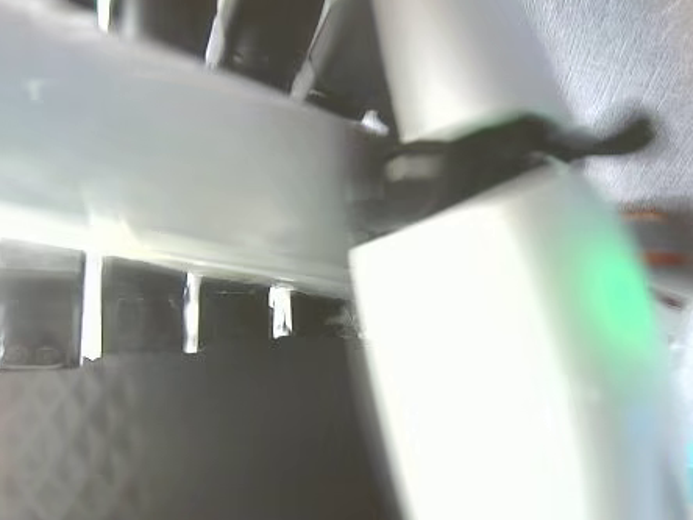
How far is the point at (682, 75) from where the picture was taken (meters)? 0.126m
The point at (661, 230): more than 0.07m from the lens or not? Yep
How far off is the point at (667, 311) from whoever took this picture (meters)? 0.191m
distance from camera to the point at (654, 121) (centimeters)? 13.8cm
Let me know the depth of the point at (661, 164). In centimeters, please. 14.7cm
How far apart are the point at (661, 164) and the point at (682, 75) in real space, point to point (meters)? 0.029m
